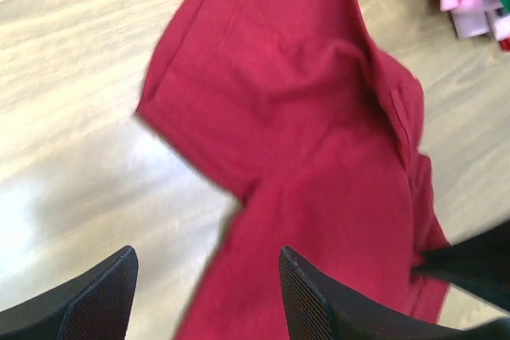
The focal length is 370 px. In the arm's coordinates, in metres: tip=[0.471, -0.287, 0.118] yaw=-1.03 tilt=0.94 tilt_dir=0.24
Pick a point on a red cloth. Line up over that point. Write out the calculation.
Red cloth: at (271, 89)
Going straight down, the gripper lands at: (158, 238)
Error right in the image ≈ 0.079 m
Error up in the image ≈ 0.103 m
Image right, in the arm's axes = (cos(yaw), sin(yaw)) = (cos(-1.03), sin(-1.03)) = (0.515, -0.857)
Image up, in the arm's axes = (-sin(yaw), cos(yaw)) = (0.857, 0.515)
Move = error right × image right + error up × image up = 0.079 × (0.515, -0.857) + 0.103 × (0.857, 0.515) = (0.129, -0.015) m
Goal = tip + move = (0.471, -0.287) + (0.129, -0.015) = (0.600, -0.302) m
Distance to move = √(0.129² + (-0.015)²) = 0.130 m
Lined up already (within 0.02 m)? 0.130 ≥ 0.02, so no
